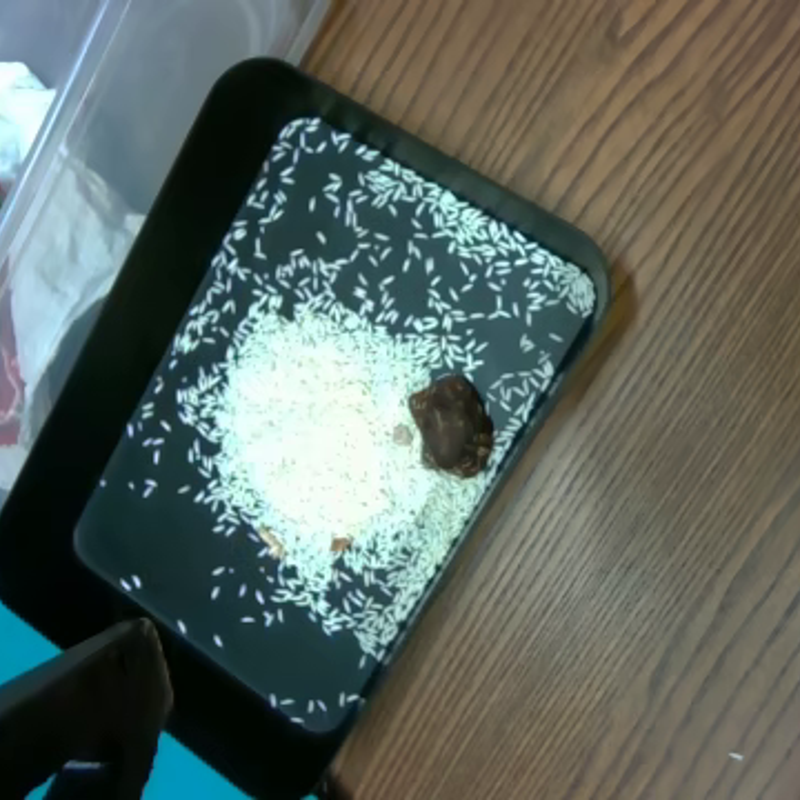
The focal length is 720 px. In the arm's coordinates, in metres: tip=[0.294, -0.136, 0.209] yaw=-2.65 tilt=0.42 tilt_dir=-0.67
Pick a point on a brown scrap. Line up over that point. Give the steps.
Brown scrap: pixel (450, 423)
Spot straight below the gripper: (598, 456)
Offset right in the image: about -0.060 m
Offset up in the image: about 0.014 m
Image right, in the arm's axes = (cos(yaw), sin(yaw)) = (cos(-2.65), sin(-2.65)) = (-0.882, -0.472)
Image up, in the arm's axes = (-sin(yaw), cos(yaw)) = (0.472, -0.882)
Move = offset right * image right + offset up * image up = -0.060 * (-0.882, -0.472) + 0.014 * (0.472, -0.882) = (0.060, 0.016) m
Goal = tip + move = (0.294, -0.136) + (0.060, 0.016) = (0.354, -0.120) m
Length of the move = sqrt(0.060^2 + 0.016^2) = 0.062 m
Lined up before moving (within 0.02 m)? 0.062 >= 0.02, so no
